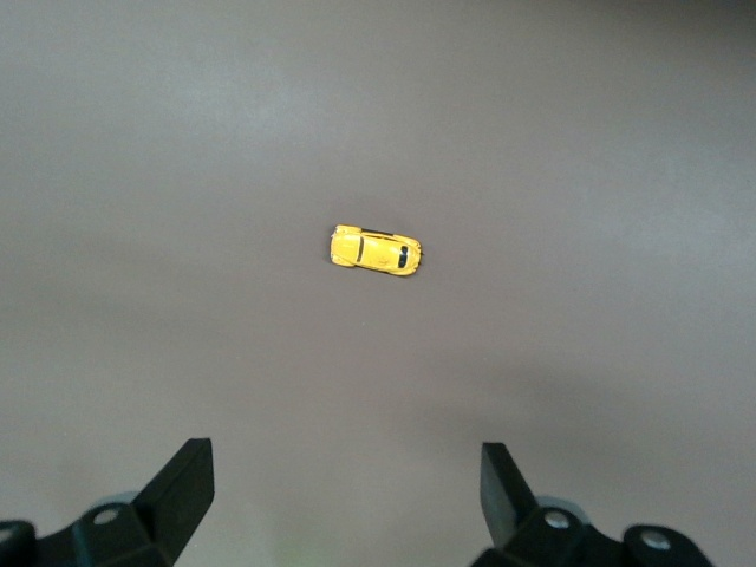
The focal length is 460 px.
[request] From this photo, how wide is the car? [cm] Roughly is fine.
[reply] 5
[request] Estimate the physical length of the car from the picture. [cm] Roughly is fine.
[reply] 11
